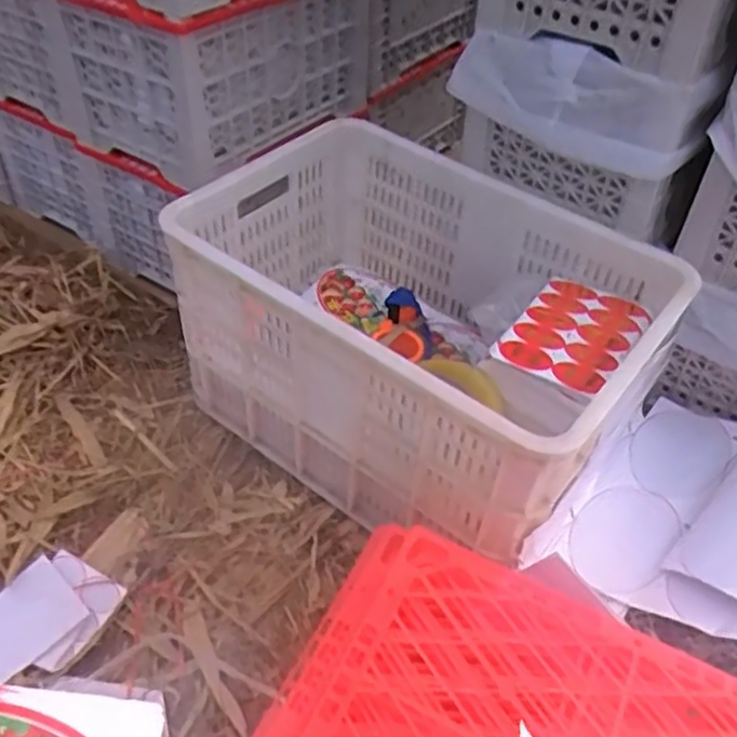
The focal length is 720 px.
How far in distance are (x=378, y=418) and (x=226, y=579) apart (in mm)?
286

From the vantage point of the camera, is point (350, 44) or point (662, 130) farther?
point (350, 44)

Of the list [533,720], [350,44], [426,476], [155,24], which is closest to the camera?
[533,720]

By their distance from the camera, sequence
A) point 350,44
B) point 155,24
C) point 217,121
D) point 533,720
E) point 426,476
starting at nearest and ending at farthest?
point 533,720 → point 426,476 → point 155,24 → point 217,121 → point 350,44

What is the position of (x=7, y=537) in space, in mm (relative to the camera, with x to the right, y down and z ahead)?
(-453, 212, 904)

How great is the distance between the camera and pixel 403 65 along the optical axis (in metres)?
1.320

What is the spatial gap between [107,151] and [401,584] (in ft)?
2.655

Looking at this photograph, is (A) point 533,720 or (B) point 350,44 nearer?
(A) point 533,720

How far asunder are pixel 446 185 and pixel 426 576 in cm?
55.7

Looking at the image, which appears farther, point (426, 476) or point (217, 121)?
point (217, 121)

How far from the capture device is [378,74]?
1261 millimetres

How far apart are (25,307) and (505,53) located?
0.783m

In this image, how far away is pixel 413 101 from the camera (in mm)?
1396

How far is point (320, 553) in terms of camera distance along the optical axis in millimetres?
867

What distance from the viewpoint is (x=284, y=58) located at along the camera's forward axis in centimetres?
106.7

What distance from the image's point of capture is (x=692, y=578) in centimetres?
77.7

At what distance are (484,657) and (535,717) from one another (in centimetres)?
5.7

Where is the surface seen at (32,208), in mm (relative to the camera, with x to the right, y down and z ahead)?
(-603, -288, 1295)

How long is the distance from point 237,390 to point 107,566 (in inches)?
10.47

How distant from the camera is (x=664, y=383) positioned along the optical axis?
3.406 feet

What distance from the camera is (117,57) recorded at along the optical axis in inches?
39.49

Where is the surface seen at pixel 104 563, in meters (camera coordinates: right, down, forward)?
(-0.324, 0.239, 0.885)

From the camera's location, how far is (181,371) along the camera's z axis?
1089mm
